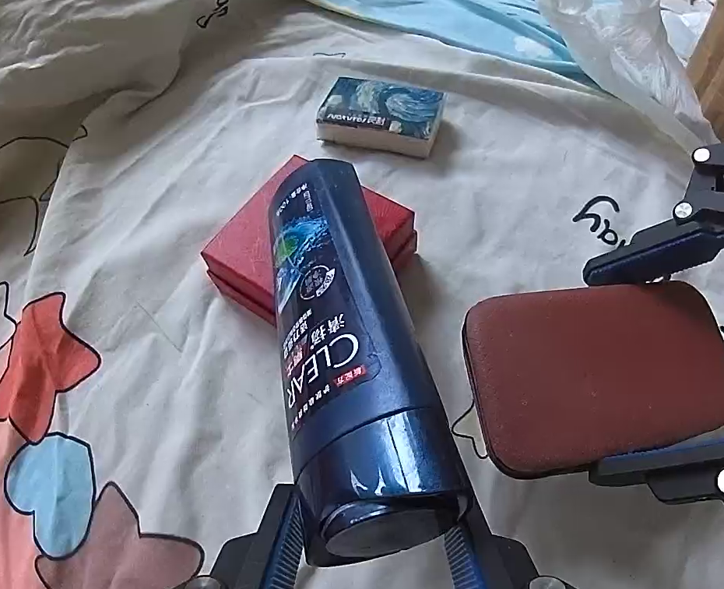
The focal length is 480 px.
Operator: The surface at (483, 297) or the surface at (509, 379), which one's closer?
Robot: the surface at (509, 379)
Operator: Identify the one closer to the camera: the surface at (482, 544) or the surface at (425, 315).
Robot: the surface at (482, 544)
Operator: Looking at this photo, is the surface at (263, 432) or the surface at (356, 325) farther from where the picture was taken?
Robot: the surface at (263, 432)
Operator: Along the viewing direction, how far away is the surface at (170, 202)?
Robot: 25 centimetres
